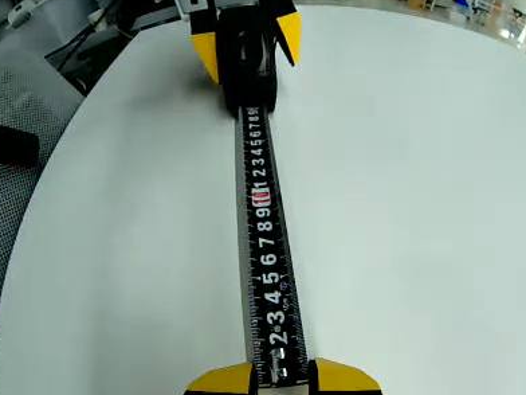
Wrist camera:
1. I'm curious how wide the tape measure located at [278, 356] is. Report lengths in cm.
2.5
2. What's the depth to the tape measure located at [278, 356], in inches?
4.6
